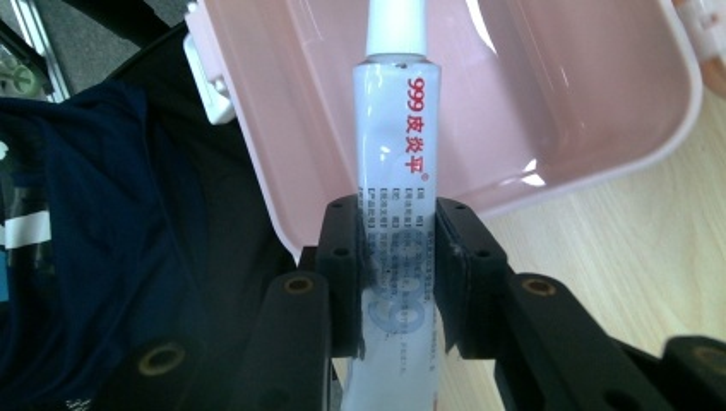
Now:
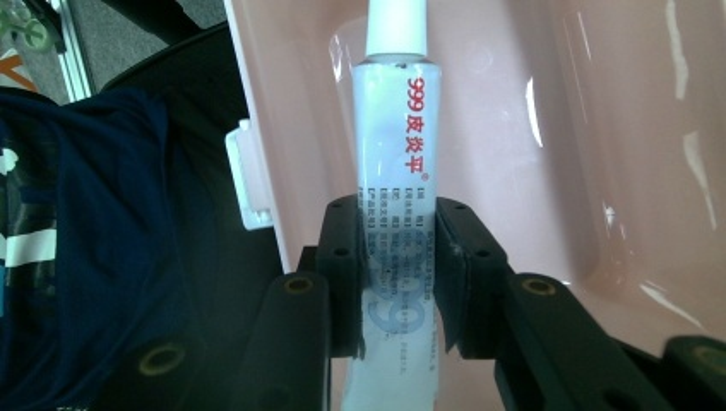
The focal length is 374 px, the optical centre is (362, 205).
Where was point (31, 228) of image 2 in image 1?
[25, 211]
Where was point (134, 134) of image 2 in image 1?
[115, 117]
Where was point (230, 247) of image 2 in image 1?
[218, 211]
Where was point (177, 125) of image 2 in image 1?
[155, 107]
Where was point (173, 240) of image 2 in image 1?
[162, 208]
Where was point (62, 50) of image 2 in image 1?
[50, 92]
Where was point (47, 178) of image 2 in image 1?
[36, 165]
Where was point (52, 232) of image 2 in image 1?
[45, 214]
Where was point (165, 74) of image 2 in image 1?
[142, 73]
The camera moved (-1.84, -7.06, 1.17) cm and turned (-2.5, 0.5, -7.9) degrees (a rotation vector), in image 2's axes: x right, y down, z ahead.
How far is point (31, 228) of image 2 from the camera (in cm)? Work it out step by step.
Same point in image 1: (25, 211)
Lens distortion: small
Without the rotation = (25, 211) rotated by (2.5, -0.5, 7.9) degrees = (22, 148)
Disparity in y = 148 - 228 = -80 px
Pixels from centre = 148 - 205 = -57 px
Depth = (focal length × move down - pixels from centre × move ahead) / disparity = (374 × (-7.06) - (-57) × 1.17) / (-80) = (-2640.44 - (-66.69)) / (-80) = -2573.75 / (-80) = 32.2 cm
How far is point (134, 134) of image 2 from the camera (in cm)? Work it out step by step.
Same point in image 1: (115, 117)
Lens distortion: small
Without the rotation = (115, 117) rotated by (2.5, -0.5, 7.9) degrees = (123, 65)
Disparity in y = 65 - 134 = -69 px
Pixels from centre = 65 - 205 = -140 px
Depth = (focal length × move down - pixels from centre × move ahead) / disparity = (374 × (-7.06) - (-140) × 1.17) / (-69) = (-2640.44 - (-163.8)) / (-69) = -2476.64 / (-69) = 35.9 cm
